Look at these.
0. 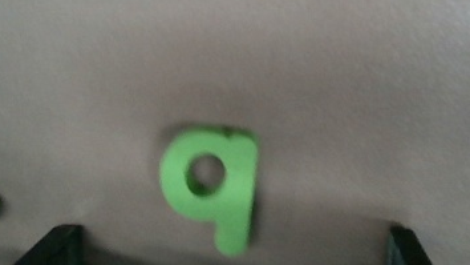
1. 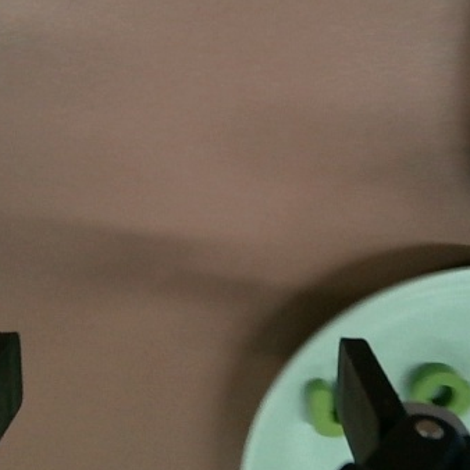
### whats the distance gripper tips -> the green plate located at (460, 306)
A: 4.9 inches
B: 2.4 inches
A: 4.9 inches

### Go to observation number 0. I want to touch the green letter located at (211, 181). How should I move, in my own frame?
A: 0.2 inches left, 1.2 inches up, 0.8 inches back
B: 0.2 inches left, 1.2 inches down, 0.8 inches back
A: 0.2 inches left, 1.2 inches up, 0.8 inches back

